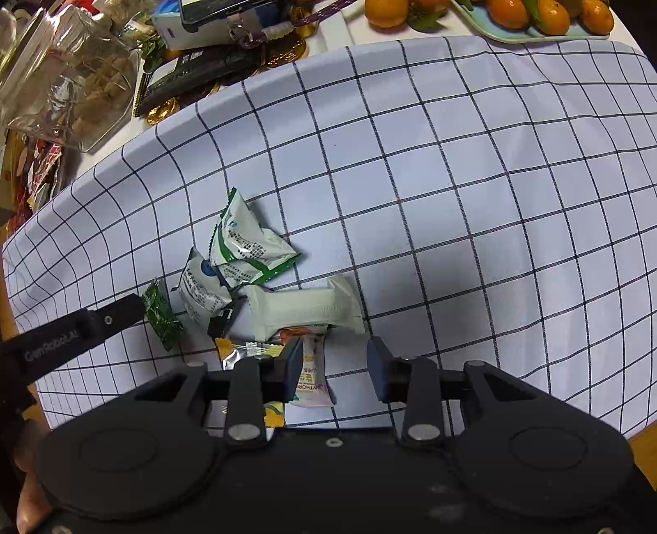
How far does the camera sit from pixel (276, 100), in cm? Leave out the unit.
20.6
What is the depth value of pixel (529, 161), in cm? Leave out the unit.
18.3
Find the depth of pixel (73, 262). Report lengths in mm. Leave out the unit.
270
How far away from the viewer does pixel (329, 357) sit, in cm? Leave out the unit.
21.1
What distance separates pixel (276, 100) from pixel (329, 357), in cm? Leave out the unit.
19.5
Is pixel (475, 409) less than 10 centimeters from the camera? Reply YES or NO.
YES
